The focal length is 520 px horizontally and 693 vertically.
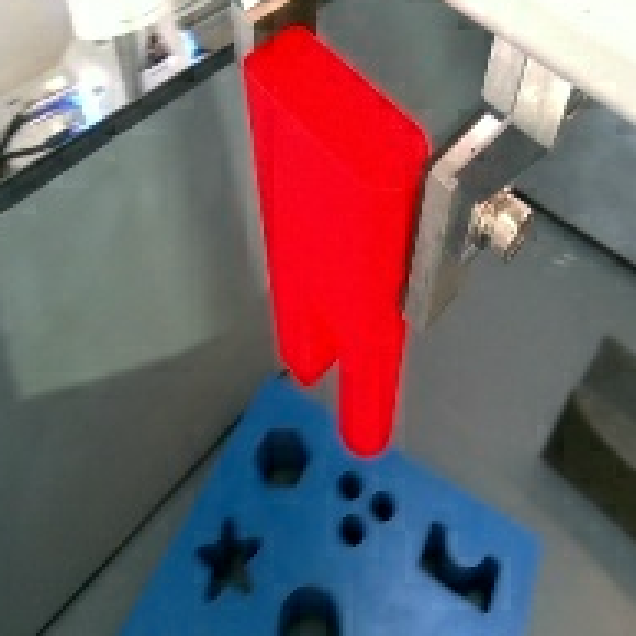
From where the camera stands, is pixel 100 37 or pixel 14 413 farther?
pixel 100 37

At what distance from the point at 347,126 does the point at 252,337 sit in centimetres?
36.3

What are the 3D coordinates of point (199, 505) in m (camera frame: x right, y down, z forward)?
(-0.087, 0.103, 0.375)

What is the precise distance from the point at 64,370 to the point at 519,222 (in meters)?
0.368

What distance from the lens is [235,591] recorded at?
1.125 ft

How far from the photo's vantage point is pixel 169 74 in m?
0.593

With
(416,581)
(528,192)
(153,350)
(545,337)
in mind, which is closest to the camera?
(416,581)

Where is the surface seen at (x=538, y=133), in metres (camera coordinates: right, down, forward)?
(0.042, -0.026, 0.098)

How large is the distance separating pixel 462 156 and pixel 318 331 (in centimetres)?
8.1

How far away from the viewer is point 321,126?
0.119m

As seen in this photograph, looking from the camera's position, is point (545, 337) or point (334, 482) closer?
point (334, 482)

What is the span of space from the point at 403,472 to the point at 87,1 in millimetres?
477

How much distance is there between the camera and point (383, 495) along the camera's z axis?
0.382m

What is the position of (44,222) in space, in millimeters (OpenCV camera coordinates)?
(-204, -54, 382)

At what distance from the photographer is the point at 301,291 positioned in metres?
0.161

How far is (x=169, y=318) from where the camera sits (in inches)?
17.00

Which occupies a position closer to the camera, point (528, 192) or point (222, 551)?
point (222, 551)

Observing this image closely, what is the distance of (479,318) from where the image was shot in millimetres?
530

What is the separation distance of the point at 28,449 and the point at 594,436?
42.5cm

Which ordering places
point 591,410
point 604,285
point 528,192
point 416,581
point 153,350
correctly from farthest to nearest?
point 528,192, point 604,285, point 591,410, point 153,350, point 416,581

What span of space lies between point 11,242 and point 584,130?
1.902 ft

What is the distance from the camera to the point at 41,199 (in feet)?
1.254

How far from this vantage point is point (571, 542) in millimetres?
410
